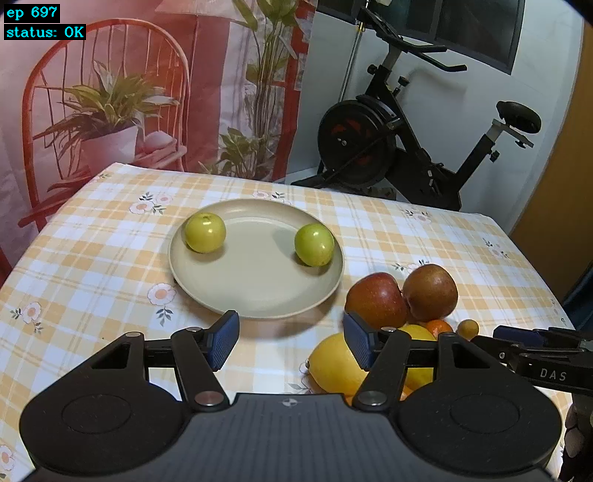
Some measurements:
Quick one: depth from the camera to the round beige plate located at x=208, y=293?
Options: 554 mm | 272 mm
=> 272 mm
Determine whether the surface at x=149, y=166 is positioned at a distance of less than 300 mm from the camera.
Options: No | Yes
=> No
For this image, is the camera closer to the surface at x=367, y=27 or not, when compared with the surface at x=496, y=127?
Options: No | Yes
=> No
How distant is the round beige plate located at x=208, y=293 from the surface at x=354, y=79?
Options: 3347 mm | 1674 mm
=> 1674 mm
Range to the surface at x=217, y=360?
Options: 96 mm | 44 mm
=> 96 mm
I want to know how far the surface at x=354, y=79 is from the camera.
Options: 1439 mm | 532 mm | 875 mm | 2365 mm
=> 1439 mm
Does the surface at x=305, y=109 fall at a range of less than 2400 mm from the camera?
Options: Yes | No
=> Yes
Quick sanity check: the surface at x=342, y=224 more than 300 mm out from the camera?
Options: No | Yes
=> Yes
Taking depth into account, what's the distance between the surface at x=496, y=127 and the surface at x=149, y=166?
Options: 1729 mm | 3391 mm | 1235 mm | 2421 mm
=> 1235 mm
